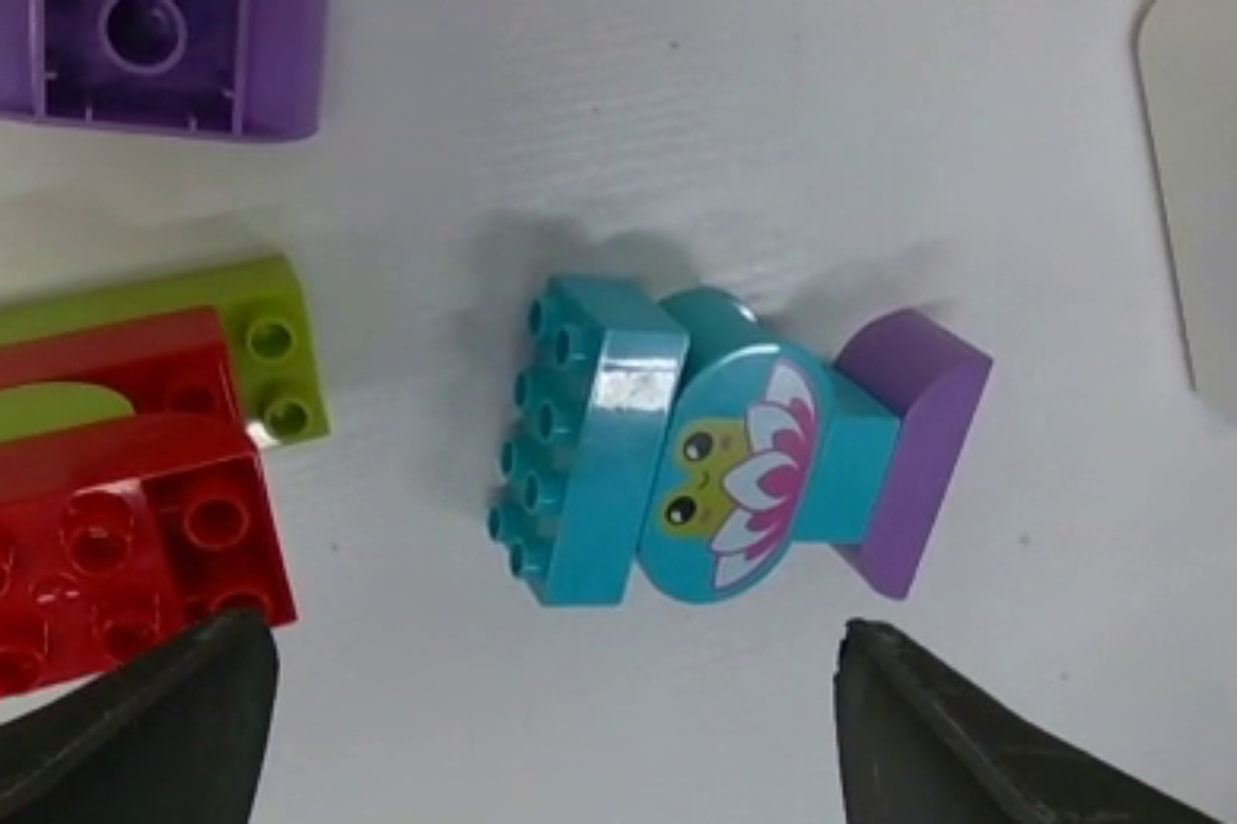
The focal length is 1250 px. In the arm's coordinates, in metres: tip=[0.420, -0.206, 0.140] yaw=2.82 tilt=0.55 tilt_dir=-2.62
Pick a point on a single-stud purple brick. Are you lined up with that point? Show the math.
Single-stud purple brick: at (68, 17)
Going straight down, the gripper lands at: (331, 322)
Offset right in the picture: about -0.040 m
Offset up in the picture: about 0.061 m
Picture right, in the arm's axes = (cos(yaw), sin(yaw)) = (cos(2.82), sin(2.82)) = (-0.949, 0.316)
Picture up, in the arm's axes = (-sin(yaw), cos(yaw)) = (-0.316, -0.949)
Move = offset right * picture right + offset up * picture up = -0.040 * (-0.949, 0.316) + 0.061 * (-0.316, -0.949) = (0.019, -0.071) m
Goal = tip + move = (0.420, -0.206) + (0.019, -0.071) = (0.439, -0.277) m
Length of the move = sqrt(0.019^2 + (-0.071)^2) = 0.073 m
Lined up (within 0.02 m)? 0.073 >= 0.02, so no
